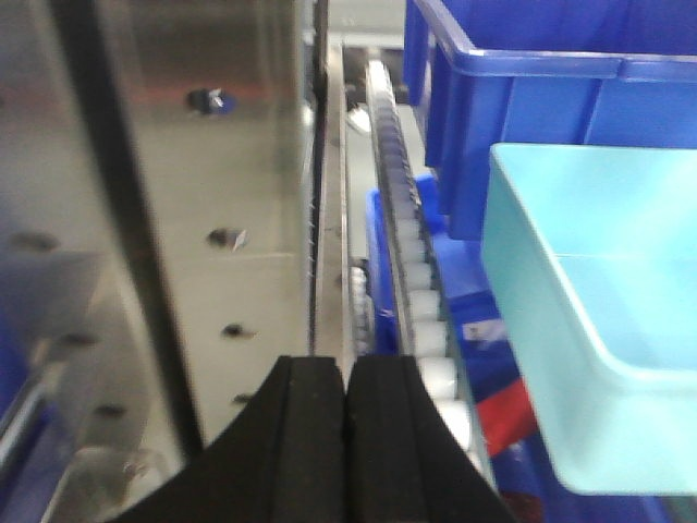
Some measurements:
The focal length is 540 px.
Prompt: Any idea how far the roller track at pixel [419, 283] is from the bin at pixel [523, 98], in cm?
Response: About 15.7 cm.

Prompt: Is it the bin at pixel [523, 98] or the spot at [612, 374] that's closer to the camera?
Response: The spot at [612, 374].

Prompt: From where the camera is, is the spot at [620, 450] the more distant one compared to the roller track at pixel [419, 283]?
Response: No.

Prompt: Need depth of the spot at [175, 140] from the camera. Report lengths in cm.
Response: About 18.0 cm.

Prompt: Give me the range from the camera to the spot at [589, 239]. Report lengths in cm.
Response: About 45.1 cm.

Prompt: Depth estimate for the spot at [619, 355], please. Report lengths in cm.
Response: About 38.0 cm.

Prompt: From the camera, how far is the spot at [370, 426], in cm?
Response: About 8.9 cm.

